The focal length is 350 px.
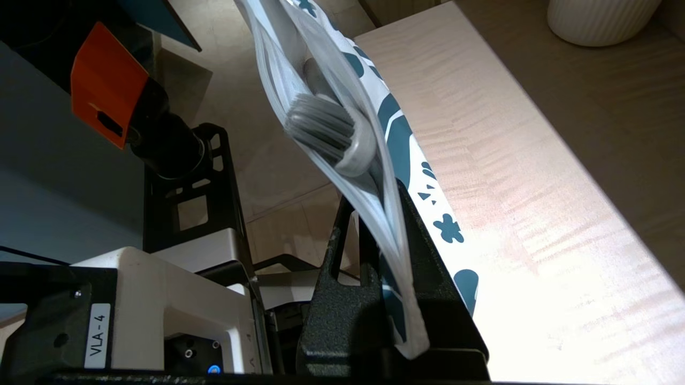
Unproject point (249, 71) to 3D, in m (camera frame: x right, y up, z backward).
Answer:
(-0.477, 0.608, -1.734)

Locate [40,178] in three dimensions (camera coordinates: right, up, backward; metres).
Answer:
(-0.726, 0.031, -0.813)

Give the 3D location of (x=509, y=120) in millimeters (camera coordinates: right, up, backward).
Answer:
(158, 68, -326)

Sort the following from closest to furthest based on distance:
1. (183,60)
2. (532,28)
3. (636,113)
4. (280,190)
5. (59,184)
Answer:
1. (636,113)
2. (532,28)
3. (59,184)
4. (280,190)
5. (183,60)

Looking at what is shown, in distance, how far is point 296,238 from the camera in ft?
3.951

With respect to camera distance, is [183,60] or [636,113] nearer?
[636,113]

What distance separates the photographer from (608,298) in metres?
0.241

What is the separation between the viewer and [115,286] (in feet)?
0.755

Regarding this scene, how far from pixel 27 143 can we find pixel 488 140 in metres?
1.005

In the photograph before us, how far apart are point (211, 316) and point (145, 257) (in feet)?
0.362

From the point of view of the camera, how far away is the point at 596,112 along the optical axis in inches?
12.18

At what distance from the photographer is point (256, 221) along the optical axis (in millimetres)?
1284

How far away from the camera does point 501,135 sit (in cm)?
32.0

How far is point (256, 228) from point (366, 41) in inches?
38.33

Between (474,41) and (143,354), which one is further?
(474,41)

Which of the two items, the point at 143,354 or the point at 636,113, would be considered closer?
the point at 143,354

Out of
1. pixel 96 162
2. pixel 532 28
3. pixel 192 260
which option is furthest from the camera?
pixel 96 162

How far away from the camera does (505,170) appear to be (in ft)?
0.996

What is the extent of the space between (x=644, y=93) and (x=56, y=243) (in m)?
1.308

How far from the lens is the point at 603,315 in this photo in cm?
23.7

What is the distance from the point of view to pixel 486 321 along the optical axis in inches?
9.91

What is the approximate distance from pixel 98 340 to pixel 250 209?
1.133 m

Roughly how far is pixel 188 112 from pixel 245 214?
29.58 inches
